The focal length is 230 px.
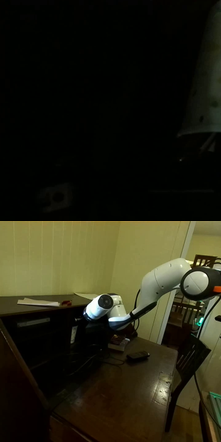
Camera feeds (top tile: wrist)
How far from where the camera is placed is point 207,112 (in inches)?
5.68

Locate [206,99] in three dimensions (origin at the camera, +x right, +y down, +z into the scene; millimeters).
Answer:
(64, -7, 150)

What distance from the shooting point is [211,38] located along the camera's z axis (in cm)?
17.0

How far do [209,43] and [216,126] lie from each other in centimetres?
7.0

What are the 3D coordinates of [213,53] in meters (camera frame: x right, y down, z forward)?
(0.074, -0.042, 0.162)

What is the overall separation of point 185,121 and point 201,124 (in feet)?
0.063

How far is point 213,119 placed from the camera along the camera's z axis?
139 millimetres

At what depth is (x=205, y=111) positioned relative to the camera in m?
0.146

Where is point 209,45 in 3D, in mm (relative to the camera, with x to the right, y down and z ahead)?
(74, -49, 168)

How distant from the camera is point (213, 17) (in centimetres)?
17.6

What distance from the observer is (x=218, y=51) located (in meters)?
0.158

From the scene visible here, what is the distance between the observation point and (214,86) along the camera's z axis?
150mm

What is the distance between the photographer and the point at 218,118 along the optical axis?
137 mm

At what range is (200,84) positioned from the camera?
0.529ft
